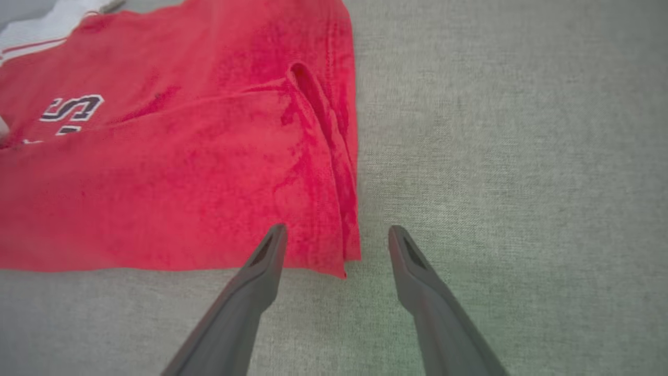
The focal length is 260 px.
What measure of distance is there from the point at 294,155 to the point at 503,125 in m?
0.122

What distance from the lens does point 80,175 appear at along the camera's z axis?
0.545 feet

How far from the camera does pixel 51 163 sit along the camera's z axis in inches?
6.81

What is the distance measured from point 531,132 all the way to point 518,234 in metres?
0.059

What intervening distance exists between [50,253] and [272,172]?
0.169 m

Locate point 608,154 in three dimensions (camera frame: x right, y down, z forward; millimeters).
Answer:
(149, -18, 133)

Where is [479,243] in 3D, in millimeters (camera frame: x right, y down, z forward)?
(76, 29, 132)

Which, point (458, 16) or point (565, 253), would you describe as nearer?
point (565, 253)

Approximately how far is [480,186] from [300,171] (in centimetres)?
9.9

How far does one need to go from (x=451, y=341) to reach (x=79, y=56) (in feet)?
1.099

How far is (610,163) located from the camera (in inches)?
5.18

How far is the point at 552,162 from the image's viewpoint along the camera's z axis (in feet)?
0.448

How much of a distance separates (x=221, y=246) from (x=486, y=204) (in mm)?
149

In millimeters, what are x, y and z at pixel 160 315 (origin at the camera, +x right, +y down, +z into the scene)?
(-105, 77, 153)

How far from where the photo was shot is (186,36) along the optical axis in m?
0.200

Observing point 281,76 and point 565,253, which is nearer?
point 565,253

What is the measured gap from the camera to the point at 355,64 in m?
0.168

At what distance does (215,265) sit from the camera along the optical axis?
149 millimetres

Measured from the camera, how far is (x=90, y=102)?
197mm

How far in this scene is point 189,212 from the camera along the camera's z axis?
0.156m
